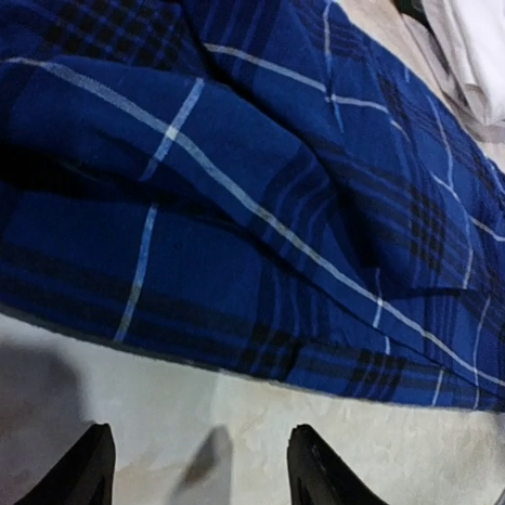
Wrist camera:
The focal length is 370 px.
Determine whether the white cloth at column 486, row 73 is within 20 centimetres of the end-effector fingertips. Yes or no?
No.
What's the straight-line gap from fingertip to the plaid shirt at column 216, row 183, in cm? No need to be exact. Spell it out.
Eight centimetres.
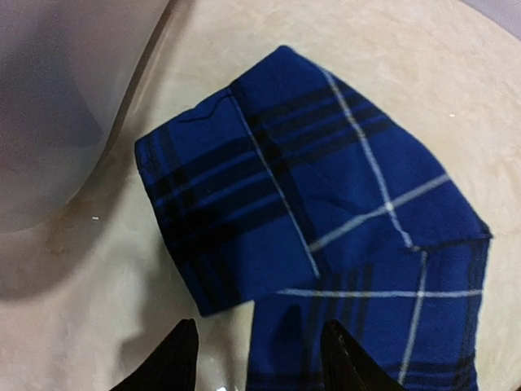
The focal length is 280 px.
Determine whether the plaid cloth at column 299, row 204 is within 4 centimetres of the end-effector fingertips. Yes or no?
No.
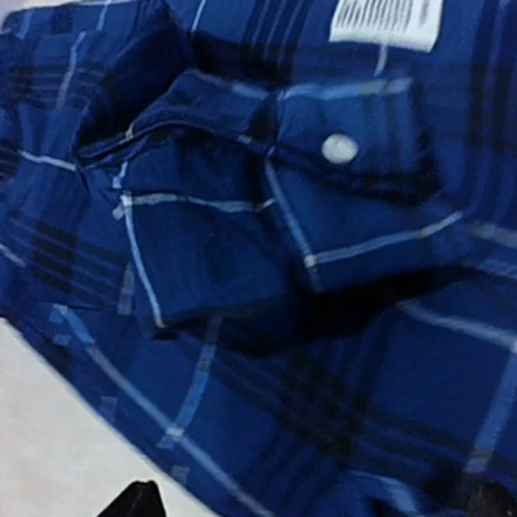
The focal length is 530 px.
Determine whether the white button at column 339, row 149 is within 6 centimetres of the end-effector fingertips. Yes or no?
No.
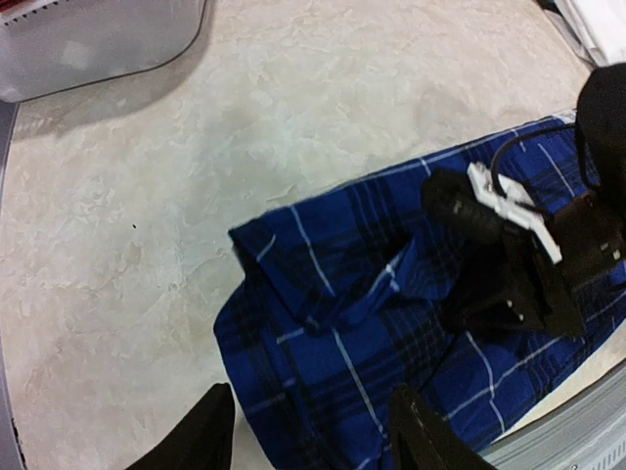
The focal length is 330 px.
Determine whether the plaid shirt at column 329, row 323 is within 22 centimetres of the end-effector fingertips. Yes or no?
Yes.
